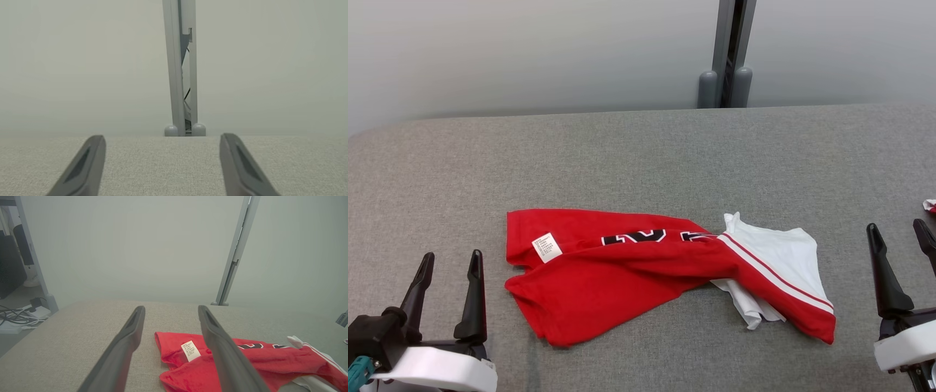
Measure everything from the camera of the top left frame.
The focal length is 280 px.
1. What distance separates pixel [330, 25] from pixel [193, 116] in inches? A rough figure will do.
Approximately 15 in.
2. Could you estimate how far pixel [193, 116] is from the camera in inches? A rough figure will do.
31 in from the camera.
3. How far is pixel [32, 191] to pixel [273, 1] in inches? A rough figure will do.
roughly 24 in
